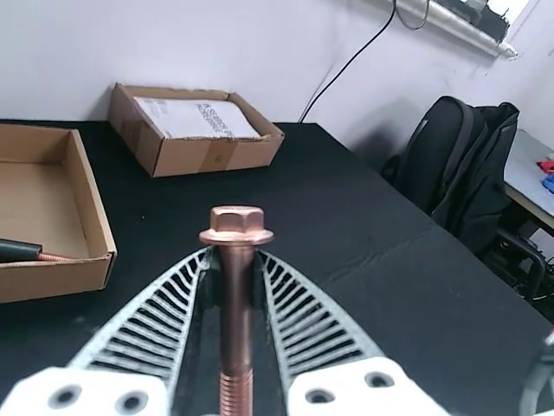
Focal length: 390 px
From the lens, the surface at x=384, y=149 is about 112 cm away.
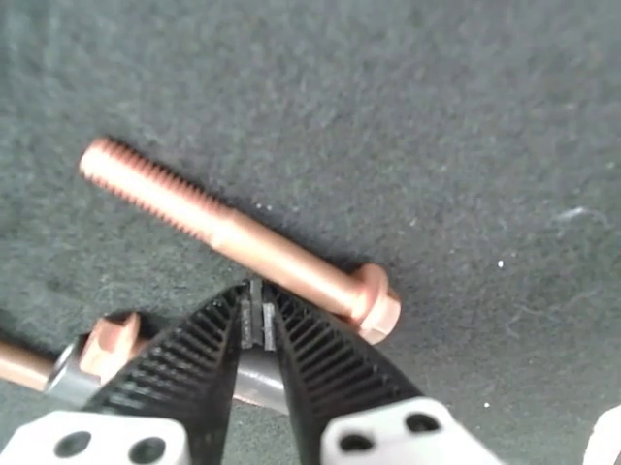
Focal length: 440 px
From the lens, the copper bolt at pixel x=233, y=237 is about 12 cm away.
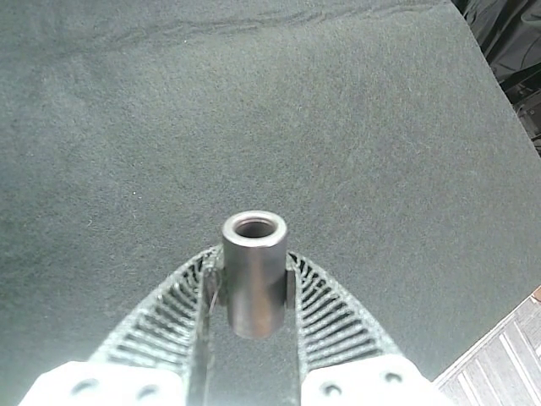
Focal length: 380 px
From the lens, the surface at x=249, y=381 is about 22 cm away.
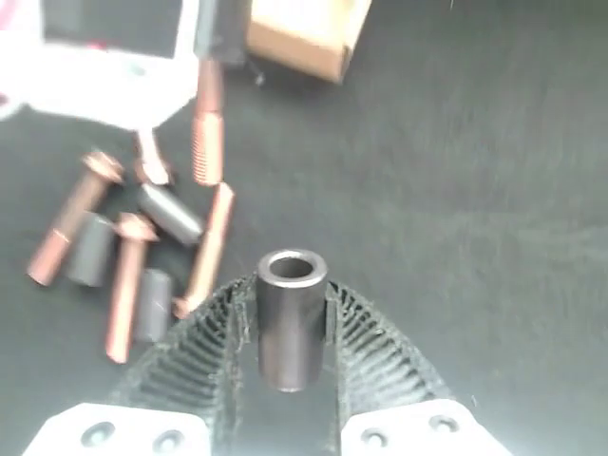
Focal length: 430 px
From the lens, the dark held sleeve at pixel x=290, y=319 is about 12 cm away.
